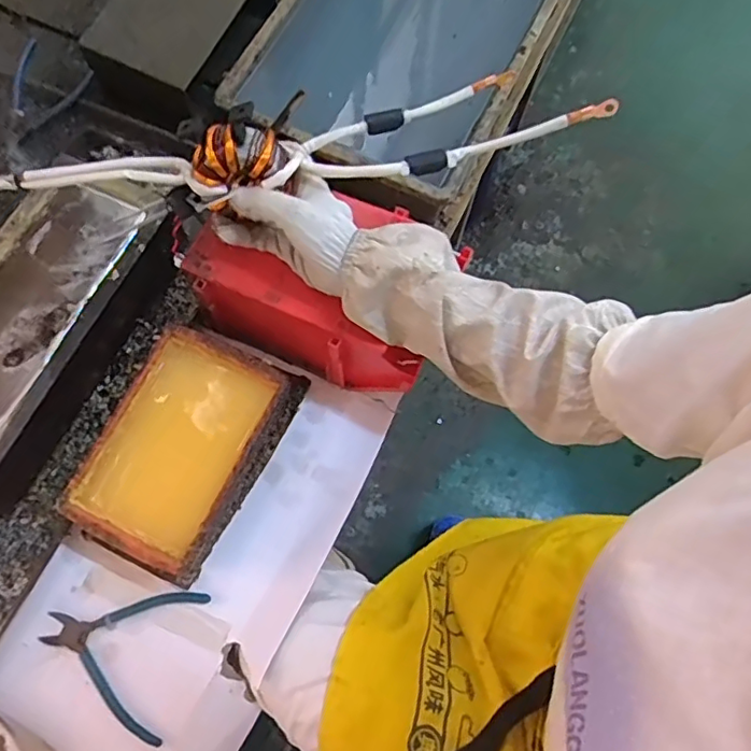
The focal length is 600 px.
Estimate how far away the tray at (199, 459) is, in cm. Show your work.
Edges: (245, 348), (117, 555)
Physical size ≈ 23.3 cm
Size in the image = √((245 − 117)² + (555 − 348)²) = 243 px
Distance = focal length × physical size ÷ size in the image = 600 × 23.3 ÷ 243 = 57.5 cm
